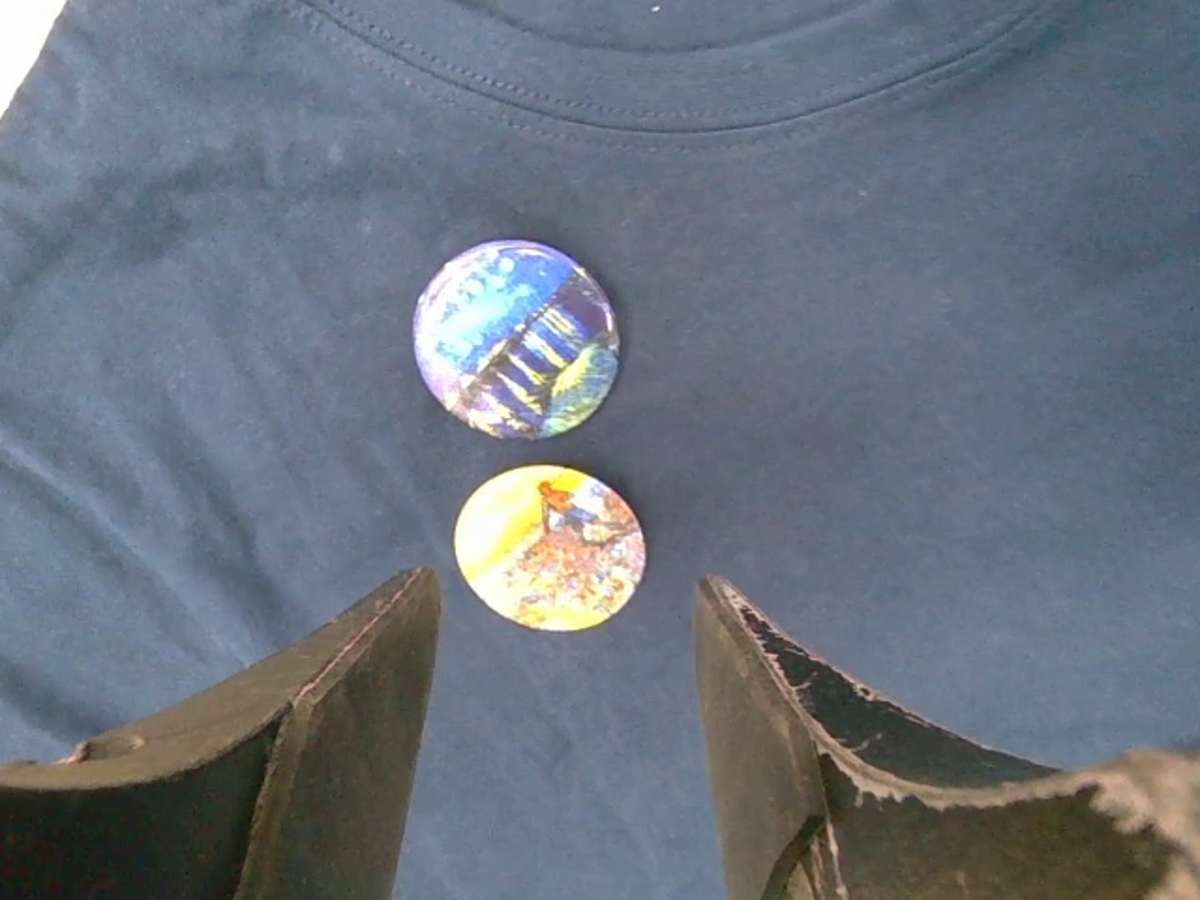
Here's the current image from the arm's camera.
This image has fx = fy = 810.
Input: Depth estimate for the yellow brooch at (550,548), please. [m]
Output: 0.187 metres
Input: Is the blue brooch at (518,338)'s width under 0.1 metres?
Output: yes
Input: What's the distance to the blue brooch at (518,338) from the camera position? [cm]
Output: 17.2 centimetres
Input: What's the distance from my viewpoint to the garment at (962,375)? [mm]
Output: 168 millimetres
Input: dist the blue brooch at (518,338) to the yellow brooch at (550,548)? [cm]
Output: 4.9 centimetres
